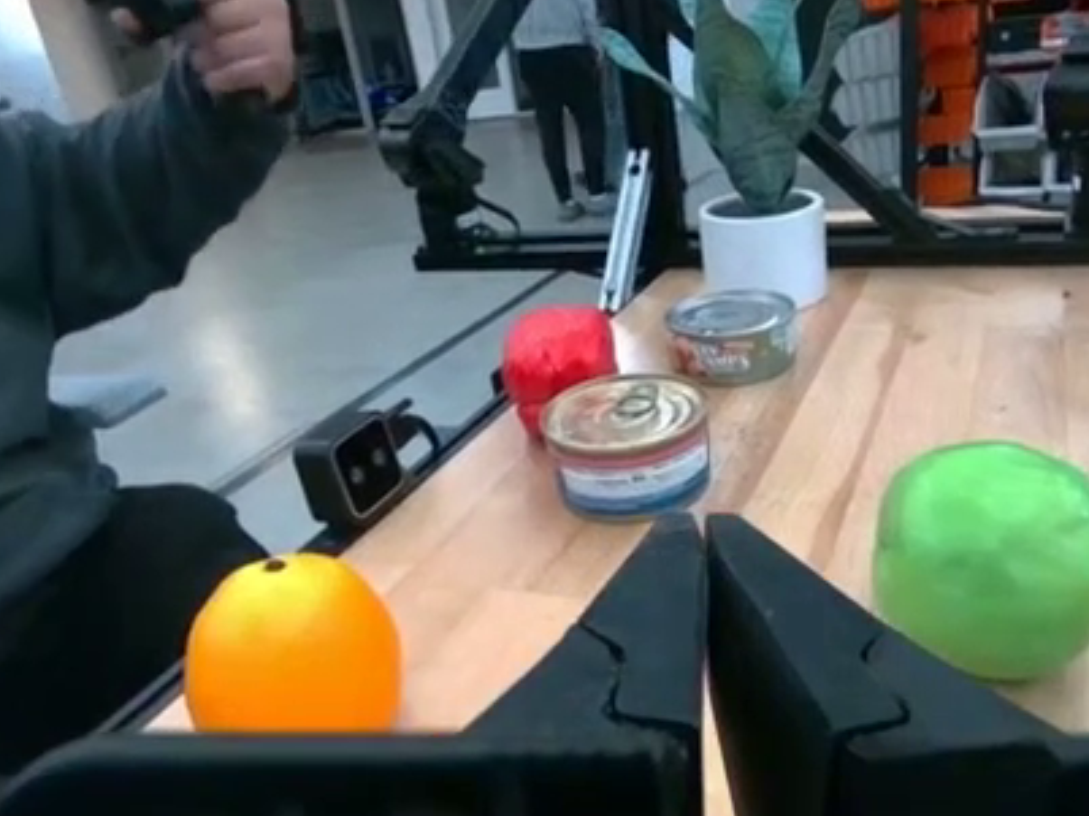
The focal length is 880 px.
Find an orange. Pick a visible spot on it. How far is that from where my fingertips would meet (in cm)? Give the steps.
Where the fingertips would meet: pixel (696, 548), depth: about 10.9 cm
Orange: pixel (296, 641), depth: about 28.3 cm
Ahead = object depth - fingertip depth = 28.3 - 10.9 = 17.4 cm
Right of the fingertips: about -11.3 cm
Down from the fingertips: about 6.0 cm
Total distance = sqrt(ahead^2 + right^2 + down^2) = sqrt(17.4^2 + (-11.3)^2 + 6.0^2) = 21.6 cm
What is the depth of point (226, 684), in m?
0.279
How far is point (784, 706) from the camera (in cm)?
6.9
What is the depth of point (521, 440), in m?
0.528
